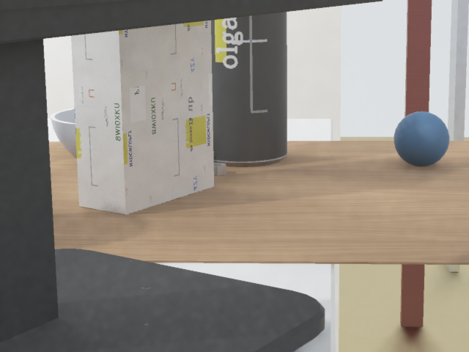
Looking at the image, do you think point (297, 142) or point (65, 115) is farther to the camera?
point (297, 142)

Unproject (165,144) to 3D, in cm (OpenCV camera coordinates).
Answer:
(-4.3, -2.0, 64.3)

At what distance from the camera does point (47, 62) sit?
126.6 centimetres

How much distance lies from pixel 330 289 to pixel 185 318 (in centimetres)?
9.2

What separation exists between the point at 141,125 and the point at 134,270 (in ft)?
0.515

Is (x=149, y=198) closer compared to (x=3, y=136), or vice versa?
(x=3, y=136)

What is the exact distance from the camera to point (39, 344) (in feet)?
1.298

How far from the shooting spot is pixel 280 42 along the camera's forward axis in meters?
0.744

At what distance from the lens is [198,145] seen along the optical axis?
671 millimetres

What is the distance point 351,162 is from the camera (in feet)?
2.509

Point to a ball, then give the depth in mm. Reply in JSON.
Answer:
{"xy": [421, 138], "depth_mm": 725}

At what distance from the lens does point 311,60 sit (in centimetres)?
123.6

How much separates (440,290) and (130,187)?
2.399 meters

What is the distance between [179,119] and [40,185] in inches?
9.91

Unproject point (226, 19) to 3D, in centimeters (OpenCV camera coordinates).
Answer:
(-0.5, -11.1, 72.8)

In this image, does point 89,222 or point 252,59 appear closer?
point 89,222

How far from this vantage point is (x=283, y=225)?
594mm

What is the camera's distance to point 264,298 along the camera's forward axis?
444mm
